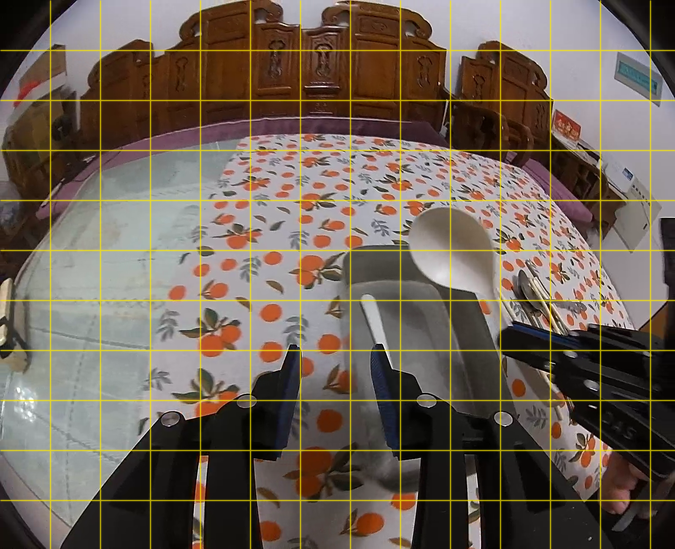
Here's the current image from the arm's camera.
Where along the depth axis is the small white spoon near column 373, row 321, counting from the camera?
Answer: roughly 24.3 centimeters
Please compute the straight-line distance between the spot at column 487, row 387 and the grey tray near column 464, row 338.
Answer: roughly 5.8 centimeters
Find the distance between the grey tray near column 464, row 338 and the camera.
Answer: roughly 23.2 centimeters
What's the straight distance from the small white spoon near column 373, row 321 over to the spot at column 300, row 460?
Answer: roughly 14.2 centimeters
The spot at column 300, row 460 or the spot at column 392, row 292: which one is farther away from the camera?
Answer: the spot at column 392, row 292
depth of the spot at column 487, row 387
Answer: roughly 18.8 centimeters
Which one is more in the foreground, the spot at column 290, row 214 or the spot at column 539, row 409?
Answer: the spot at column 539, row 409
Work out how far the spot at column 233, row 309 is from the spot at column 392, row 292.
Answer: roughly 16.7 centimeters
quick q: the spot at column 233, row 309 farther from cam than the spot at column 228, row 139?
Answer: no
